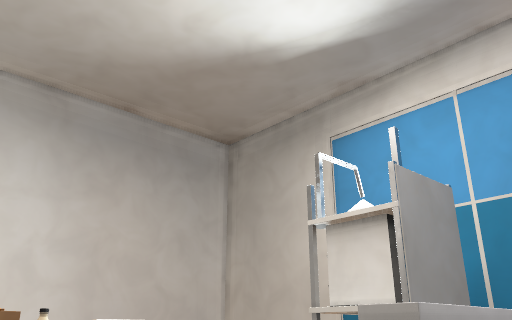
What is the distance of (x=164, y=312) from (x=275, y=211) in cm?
145.5

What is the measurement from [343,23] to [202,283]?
2.94 metres

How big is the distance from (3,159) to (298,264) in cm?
270.6

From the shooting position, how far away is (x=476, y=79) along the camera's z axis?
3.31 metres

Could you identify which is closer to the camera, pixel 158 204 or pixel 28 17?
pixel 28 17

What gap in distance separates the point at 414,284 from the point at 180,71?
102.58 inches

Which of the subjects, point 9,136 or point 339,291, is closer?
point 339,291

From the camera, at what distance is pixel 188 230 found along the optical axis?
476.1 cm

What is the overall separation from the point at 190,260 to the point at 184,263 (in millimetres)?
81

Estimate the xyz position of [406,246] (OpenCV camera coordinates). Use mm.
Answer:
(774, 445, 2315)

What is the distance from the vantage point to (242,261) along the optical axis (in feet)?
15.69

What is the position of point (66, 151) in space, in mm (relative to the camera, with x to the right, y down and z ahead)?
(-1724, -77, 4096)

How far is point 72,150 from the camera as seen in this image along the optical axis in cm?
413.6

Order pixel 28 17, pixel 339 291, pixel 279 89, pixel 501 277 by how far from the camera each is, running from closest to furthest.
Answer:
pixel 339 291 < pixel 501 277 < pixel 28 17 < pixel 279 89

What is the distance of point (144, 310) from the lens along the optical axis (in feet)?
13.78

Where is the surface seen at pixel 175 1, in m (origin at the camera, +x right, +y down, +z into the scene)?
(-0.551, -1.085, 3.082)

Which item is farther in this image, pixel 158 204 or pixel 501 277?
pixel 158 204

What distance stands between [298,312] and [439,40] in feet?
8.48

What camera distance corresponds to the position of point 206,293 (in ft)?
15.44

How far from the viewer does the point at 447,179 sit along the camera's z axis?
3289 millimetres

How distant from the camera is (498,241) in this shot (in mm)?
2931

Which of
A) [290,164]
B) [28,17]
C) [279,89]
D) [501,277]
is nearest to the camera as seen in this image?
[501,277]

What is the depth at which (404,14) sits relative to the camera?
320.5cm
